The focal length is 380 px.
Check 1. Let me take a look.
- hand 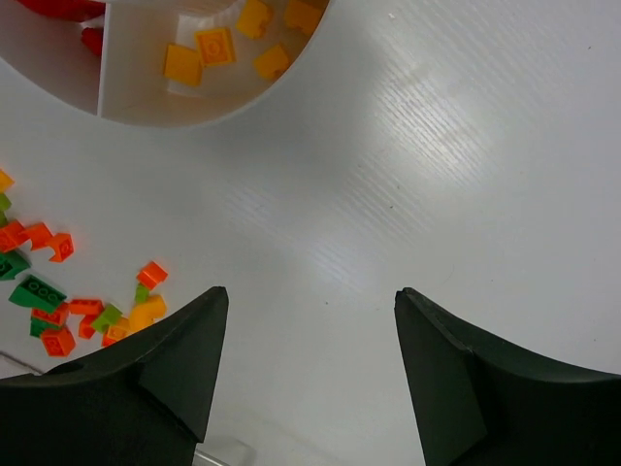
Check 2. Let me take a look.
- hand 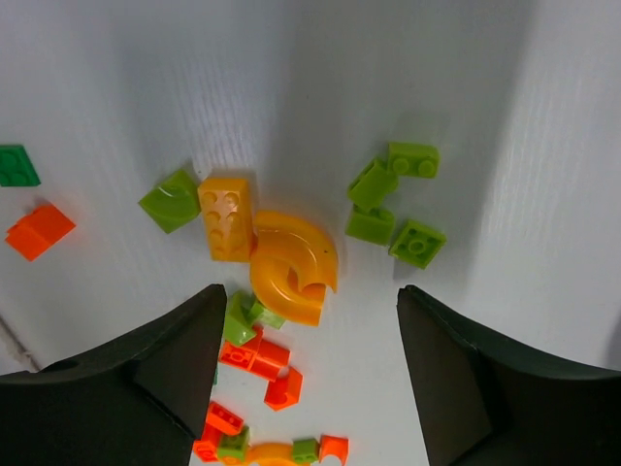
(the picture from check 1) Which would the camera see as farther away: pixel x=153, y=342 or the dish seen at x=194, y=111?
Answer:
The dish seen at x=194, y=111 is the more distant one.
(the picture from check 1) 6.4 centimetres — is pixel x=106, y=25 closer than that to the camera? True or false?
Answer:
False.
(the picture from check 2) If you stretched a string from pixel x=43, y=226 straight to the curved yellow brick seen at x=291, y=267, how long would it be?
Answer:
It's about 10.0 centimetres.
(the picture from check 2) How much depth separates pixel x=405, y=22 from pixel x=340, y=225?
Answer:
Depth difference is 4.0 centimetres.
